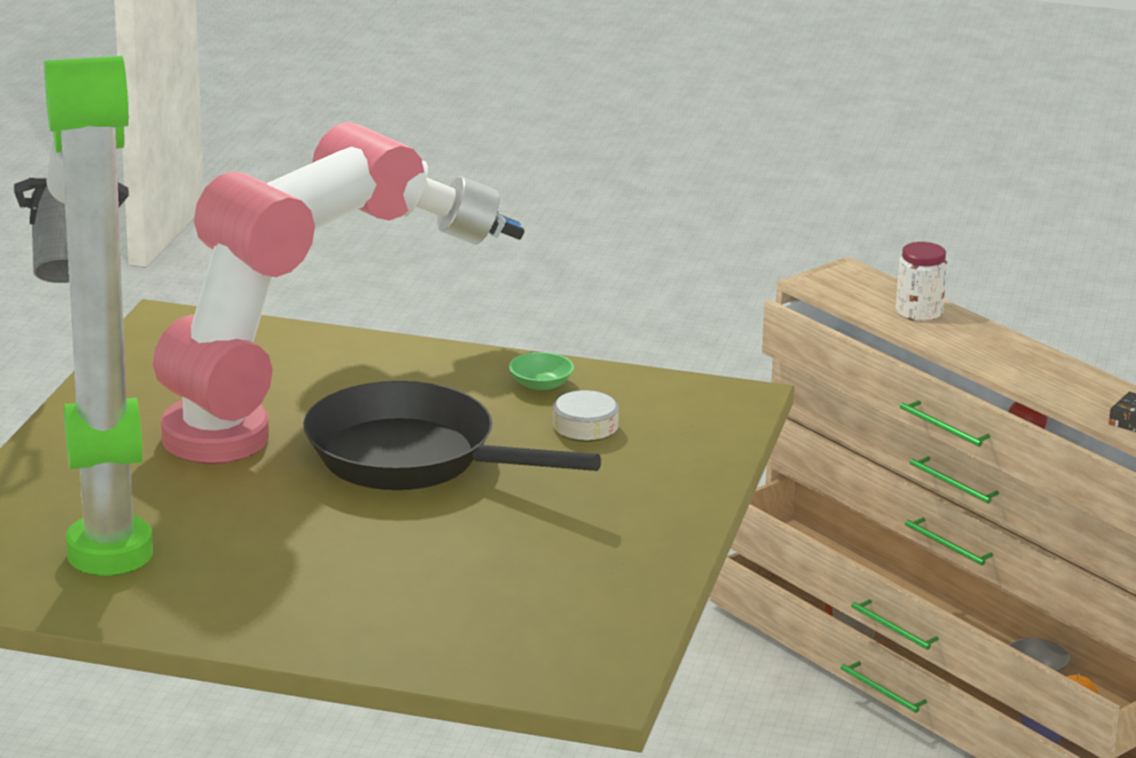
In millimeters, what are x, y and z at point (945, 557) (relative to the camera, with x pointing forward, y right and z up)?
(4760, 621, -294)

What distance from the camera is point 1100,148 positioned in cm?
702.3

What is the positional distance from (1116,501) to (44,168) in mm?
3246

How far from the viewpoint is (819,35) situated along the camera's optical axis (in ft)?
25.292

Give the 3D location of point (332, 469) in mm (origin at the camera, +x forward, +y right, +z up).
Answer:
(3634, -296, -114)

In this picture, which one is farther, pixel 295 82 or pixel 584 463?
pixel 295 82

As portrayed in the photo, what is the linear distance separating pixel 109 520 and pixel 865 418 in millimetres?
1744

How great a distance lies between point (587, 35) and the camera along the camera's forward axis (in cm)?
768.1

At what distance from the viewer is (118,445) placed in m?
3.343

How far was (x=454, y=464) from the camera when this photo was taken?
3.604m

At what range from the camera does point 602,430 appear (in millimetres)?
3728

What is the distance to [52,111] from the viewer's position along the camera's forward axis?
3087 millimetres

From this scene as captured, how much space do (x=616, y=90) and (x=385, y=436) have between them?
3.695 metres

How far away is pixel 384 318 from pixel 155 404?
229.1 cm

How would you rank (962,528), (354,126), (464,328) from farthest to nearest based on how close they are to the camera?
(464,328) → (962,528) → (354,126)

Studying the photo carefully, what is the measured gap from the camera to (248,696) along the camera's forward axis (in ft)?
15.653

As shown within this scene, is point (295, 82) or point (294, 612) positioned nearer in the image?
point (294, 612)
